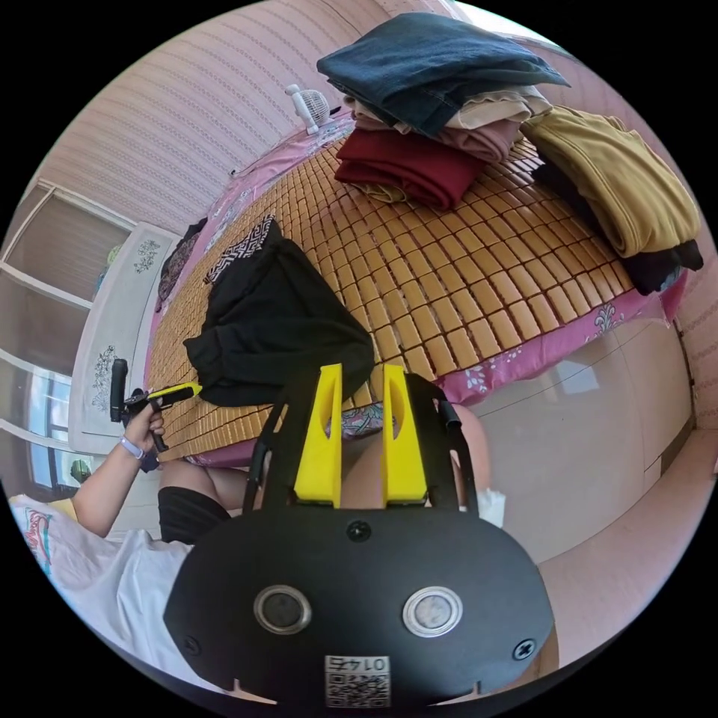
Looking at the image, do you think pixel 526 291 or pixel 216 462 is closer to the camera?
pixel 526 291

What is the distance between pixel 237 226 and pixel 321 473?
879mm

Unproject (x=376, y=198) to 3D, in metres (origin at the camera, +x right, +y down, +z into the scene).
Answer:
(0.027, -0.285, 0.290)

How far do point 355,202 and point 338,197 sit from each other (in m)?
0.066

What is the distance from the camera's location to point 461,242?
0.218m

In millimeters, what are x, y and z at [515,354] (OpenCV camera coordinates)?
(163, -12, 185)

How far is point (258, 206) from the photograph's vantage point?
556 millimetres

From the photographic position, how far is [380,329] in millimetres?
246

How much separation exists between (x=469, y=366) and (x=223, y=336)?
0.401 m

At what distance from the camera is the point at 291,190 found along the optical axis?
469 mm

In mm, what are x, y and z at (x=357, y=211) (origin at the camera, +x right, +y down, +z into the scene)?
(-6, -273, 311)

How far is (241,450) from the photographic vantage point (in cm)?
35.4

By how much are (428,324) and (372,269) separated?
0.115m

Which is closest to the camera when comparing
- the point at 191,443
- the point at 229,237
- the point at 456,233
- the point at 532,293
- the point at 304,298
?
the point at 532,293

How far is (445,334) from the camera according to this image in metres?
0.211

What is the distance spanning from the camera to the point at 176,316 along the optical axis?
71.0 centimetres

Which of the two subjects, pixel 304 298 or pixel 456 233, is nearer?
pixel 456 233

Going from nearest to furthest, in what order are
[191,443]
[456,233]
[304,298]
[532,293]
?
1. [532,293]
2. [456,233]
3. [304,298]
4. [191,443]

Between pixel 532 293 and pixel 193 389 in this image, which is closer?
pixel 532 293

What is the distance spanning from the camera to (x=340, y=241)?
311 mm

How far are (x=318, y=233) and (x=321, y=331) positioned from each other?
0.697 feet

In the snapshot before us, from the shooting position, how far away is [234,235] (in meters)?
0.576

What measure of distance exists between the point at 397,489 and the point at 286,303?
1.092 feet
